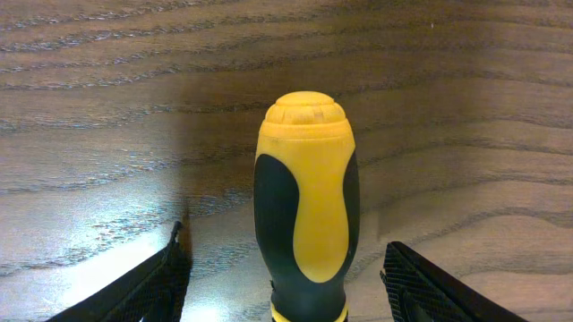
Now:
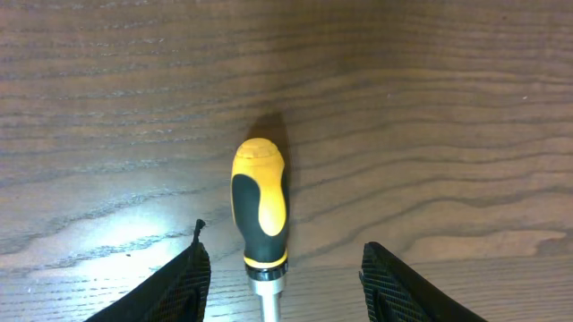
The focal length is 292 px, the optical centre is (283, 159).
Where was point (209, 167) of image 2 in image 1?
[104, 141]
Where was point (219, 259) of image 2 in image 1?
hidden
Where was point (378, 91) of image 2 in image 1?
[415, 17]
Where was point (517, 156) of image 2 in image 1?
out of view
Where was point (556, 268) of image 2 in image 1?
out of view
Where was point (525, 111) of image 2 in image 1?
out of view
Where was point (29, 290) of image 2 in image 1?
out of view
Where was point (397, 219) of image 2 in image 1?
[435, 243]
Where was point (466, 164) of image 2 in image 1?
[553, 154]
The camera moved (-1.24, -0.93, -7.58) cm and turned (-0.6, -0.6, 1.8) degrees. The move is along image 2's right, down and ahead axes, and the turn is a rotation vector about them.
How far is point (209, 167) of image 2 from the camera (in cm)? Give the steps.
Same point in image 1: (104, 141)
Lens distortion: small
Corrected for the turn = (104, 141) rotated by (0.6, 0.6, -1.8) degrees = (108, 144)
Shift in x = 108 − 209 = -101 px
Pixels from centre = 108 − 283 = -175 px
Depth = (focal length × move right − pixels from centre × move ahead) / shift = (292 × (-1.24) − (-175) × (-7.58)) / (-101) = (-362.08 − 1326.5) / (-101) = -1688.58 / (-101) = 16.7 cm
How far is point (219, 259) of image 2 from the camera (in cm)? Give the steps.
Same point in image 1: hidden, so can't triangulate
Depth ≈ 17.6 cm
